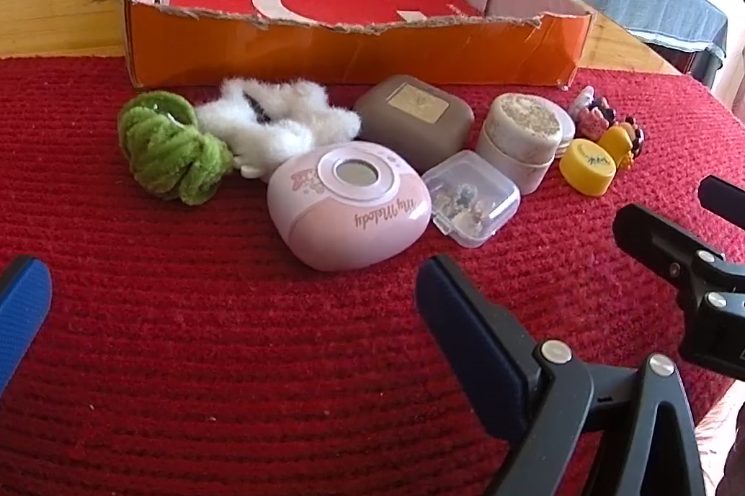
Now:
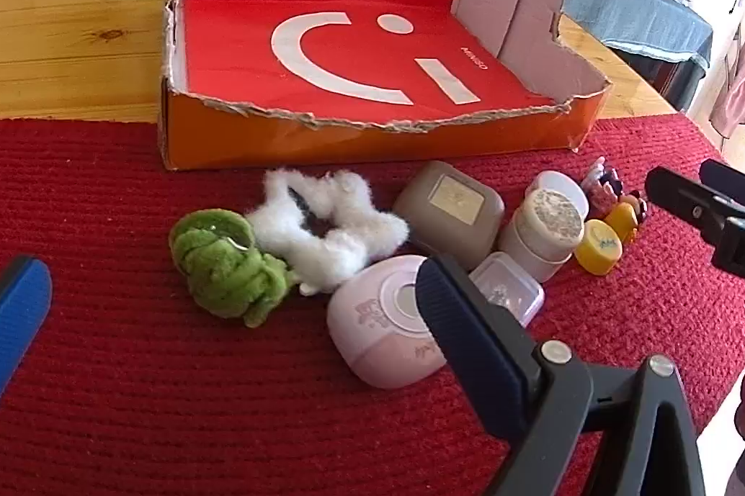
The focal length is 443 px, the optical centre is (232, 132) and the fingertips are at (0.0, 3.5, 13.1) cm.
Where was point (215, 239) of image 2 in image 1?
[154, 114]
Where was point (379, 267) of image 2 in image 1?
[323, 148]
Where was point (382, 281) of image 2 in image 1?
[323, 154]
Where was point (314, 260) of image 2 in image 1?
[253, 138]
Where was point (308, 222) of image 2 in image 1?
[260, 120]
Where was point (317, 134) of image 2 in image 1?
[269, 39]
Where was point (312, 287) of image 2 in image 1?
[253, 168]
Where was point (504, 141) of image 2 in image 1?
[481, 70]
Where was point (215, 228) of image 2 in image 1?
[156, 107]
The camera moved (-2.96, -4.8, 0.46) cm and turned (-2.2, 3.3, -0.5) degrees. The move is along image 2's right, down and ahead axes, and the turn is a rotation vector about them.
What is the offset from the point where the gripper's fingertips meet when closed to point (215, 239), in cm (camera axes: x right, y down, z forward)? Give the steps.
Match in image 1: (154, 114)
Lens distortion: small
Without the rotation = (154, 114) rotated by (2.2, -3.3, 0.5) degrees = (127, 96)
Disparity in y = 96 - 239 = -143 px
Pixels from centre = 96 - 132 = -36 px
Depth = (focal length × move down - pixels from centre × move ahead) / disparity = (443 × (-4.8) - (-36) × 0.46) / (-143) = (-2126.4 - (-16.56)) / (-143) = -2109.84 / (-143) = 14.8 cm
Right of the camera = (x - centre x) × depth / focal length = (215 - 232) × 14.8 / 443 = -0.6 cm
Down from the camera = (y - centre y) × depth / focal length = (239 - 132) × 14.8 / 443 = 3.6 cm
From the fingertips = (right, down, depth) - fingertips = (-0.6, 3.6, 14.8) - (0.0, 3.5, 13.1) = (-0.6, 0.1, 1.7) cm
Between the fingers? no
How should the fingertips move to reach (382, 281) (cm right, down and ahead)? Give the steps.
Match in image 1: (323, 154)
Lens distortion: too large to triangulate
Estimated depth ≈ 13.7 cm
Right of the camera ≈ 5.1 cm
Down from the camera ≈ 5.0 cm
From the fingertips = (right, down, depth) - fingertips = (5.1, 5.0, 13.7) - (0.0, 3.5, 13.1) = (5.1, 1.5, 0.6) cm
Between the fingers? no
